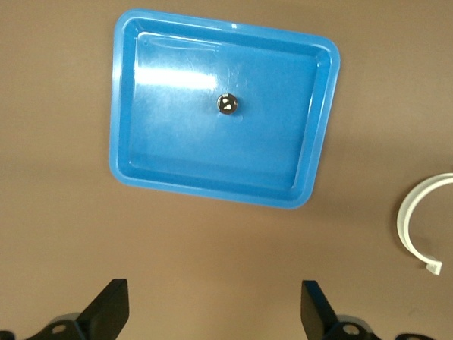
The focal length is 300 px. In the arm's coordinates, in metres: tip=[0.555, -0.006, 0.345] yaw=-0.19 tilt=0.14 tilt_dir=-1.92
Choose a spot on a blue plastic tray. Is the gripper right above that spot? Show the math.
Blue plastic tray: at (255, 155)
Where the gripper would land: (231, 176)
Gap right in the picture ≈ 0.041 m
Gap up in the picture ≈ 0.036 m
Picture right, in the arm's axes = (cos(yaw), sin(yaw)) = (cos(-0.19), sin(-0.19)) = (0.982, -0.189)
Picture up, in the arm's axes = (-sin(yaw), cos(yaw)) = (0.189, 0.982)
Move = gap right × picture right + gap up × picture up = 0.041 × (0.982, -0.189) + 0.036 × (0.189, 0.982) = (0.047, 0.028) m
New position = tip + move = (0.555, -0.006) + (0.047, 0.028) = (0.602, 0.022) m
Length of the move = √(0.047² + 0.028²) = 0.055 m
Lined up (within 0.02 m)? 0.055 ≥ 0.02, so no
